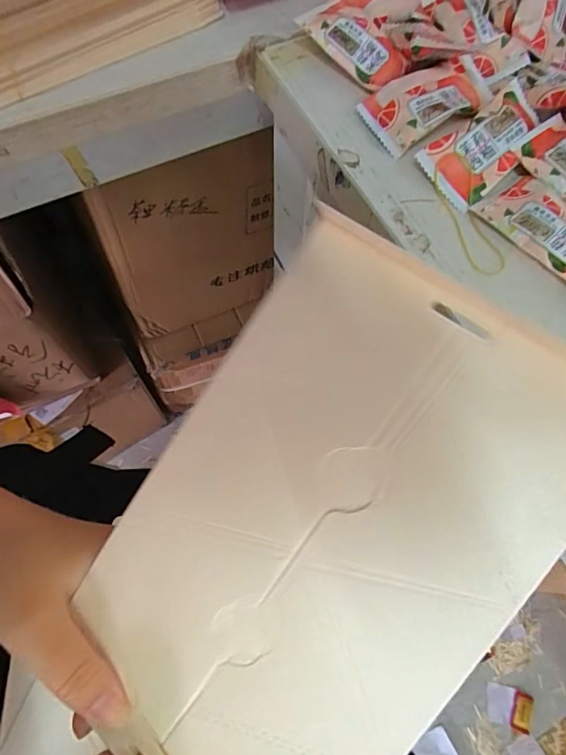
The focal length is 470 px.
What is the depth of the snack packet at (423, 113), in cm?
25.8
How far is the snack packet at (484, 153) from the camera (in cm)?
24.9
